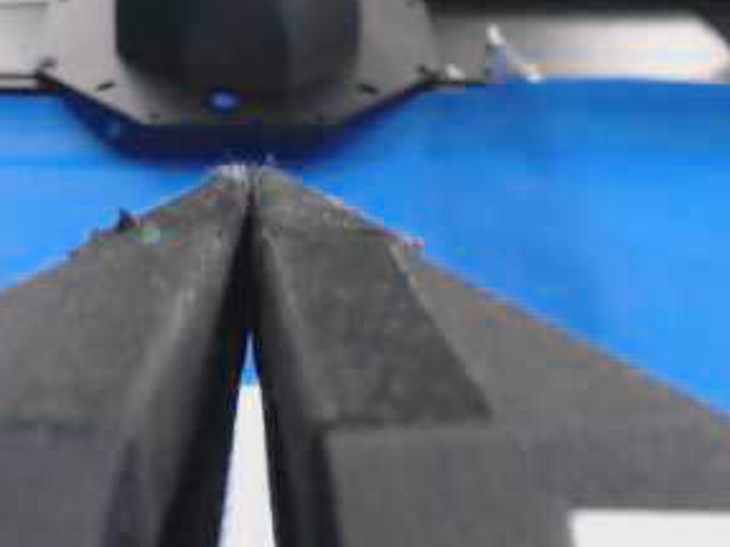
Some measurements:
[request] Check which of the surface at <599, 326> and the surface at <105, 21> is farther from the camera.
[reply] the surface at <105, 21>
[request] Can you tell me which is farther away, the surface at <408, 367> or the surface at <136, 159>?
[reply] the surface at <136, 159>
[request] What's the depth to the surface at <54, 179>?
[reply] about 67.8 cm
[request] 100 cm — is the surface at <604, 255> closer than that to the camera? Answer yes or no.
[reply] yes
